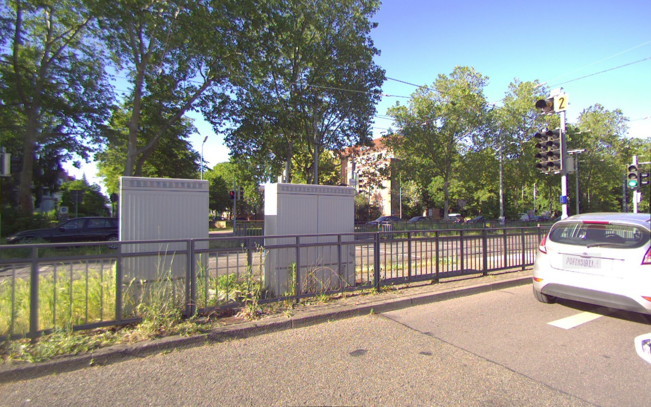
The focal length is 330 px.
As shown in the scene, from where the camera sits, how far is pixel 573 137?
1830 inches

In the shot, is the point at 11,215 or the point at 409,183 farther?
the point at 409,183

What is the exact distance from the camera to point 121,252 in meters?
3.58

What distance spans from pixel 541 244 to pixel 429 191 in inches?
2298

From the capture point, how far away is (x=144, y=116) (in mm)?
18653

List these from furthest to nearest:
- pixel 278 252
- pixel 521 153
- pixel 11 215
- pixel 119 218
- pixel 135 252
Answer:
1. pixel 521 153
2. pixel 11 215
3. pixel 278 252
4. pixel 119 218
5. pixel 135 252

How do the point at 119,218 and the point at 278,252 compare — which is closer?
the point at 119,218

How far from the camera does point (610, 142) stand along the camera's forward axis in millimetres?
52099

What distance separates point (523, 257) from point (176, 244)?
8.84 m

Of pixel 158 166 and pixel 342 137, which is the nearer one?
pixel 342 137

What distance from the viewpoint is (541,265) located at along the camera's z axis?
496cm

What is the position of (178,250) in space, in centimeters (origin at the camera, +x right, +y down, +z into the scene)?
(-174, 50, 388)

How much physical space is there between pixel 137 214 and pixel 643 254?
625 centimetres

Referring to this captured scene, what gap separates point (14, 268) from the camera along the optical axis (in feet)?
26.7

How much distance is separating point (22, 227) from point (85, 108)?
23.3 feet

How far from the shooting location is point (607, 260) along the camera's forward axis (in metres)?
4.28

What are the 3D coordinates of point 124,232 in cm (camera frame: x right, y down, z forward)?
(-237, 30, 390)

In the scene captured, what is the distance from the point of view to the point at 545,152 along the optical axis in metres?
8.99

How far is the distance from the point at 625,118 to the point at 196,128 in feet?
201

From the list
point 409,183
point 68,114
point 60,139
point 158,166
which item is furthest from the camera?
point 409,183

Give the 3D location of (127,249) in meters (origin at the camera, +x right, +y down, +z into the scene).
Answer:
(-2.35, 0.49, 3.91)

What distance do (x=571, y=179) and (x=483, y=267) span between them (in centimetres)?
5438

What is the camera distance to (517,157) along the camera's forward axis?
148 feet
